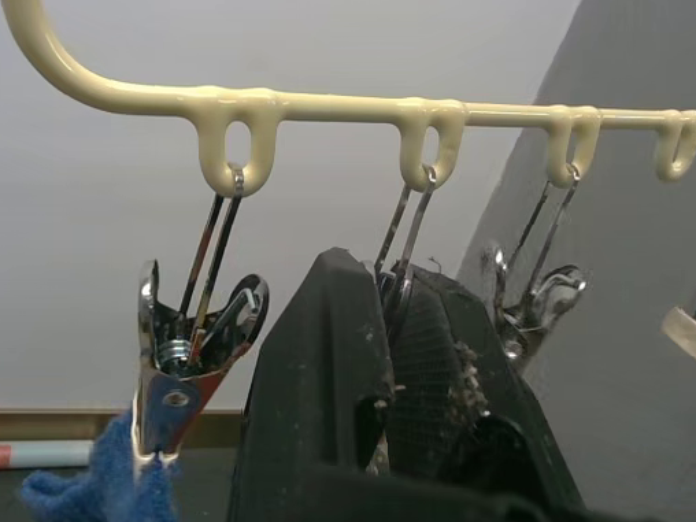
Prompt: closer to camera: the small metal clip at (x=403, y=277) or point (x=545, y=52)?
Response: The small metal clip at (x=403, y=277)

Prompt: From the camera's point of view, is point (x=392, y=110) more than 28 cm away? (Y/N)
Response: N

Prompt: Work out how far point (x=296, y=388) is from the camera's viewpoint.
Response: Roughly 6.4 cm

